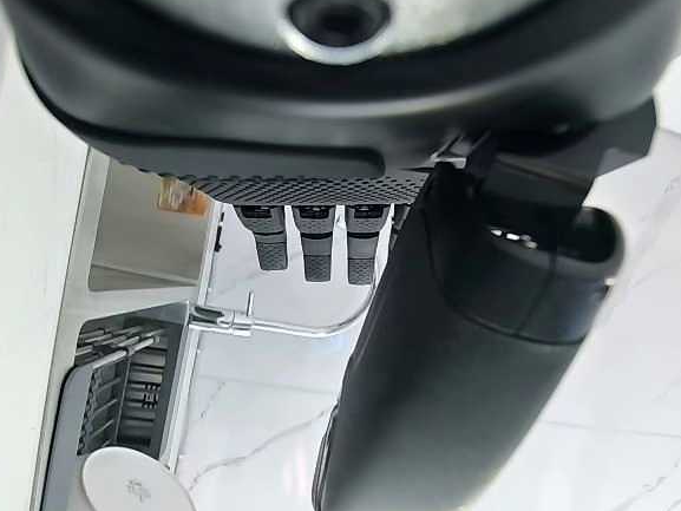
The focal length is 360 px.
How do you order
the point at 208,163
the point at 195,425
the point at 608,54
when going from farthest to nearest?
1. the point at 195,425
2. the point at 208,163
3. the point at 608,54

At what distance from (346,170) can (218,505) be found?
858 millimetres

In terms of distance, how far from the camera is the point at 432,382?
0.063 m

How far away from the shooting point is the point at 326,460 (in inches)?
3.68

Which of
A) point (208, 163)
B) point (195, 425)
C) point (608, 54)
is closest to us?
point (608, 54)

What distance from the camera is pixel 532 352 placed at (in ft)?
0.186

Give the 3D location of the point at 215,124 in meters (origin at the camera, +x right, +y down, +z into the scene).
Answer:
(-0.019, -0.020, 0.056)

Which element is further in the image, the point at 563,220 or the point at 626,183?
the point at 626,183

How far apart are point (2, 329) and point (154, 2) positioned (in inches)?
8.34

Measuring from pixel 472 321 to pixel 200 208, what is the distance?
0.572 meters

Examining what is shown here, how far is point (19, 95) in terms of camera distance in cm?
17.3

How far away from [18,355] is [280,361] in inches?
21.85

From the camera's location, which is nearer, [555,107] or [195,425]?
[555,107]

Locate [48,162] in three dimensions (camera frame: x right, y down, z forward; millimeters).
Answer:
(-158, -51, 199)

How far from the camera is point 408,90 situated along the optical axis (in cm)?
5.0

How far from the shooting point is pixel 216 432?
27.71 inches

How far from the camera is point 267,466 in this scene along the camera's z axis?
0.725 m

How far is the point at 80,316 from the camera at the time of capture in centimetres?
25.7

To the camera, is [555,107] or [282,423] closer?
[555,107]

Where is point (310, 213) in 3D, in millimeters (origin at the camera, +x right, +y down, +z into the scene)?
(-12, -17, 142)

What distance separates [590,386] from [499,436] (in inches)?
34.74

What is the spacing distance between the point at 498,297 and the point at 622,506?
3.555ft

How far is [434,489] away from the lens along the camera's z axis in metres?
0.075
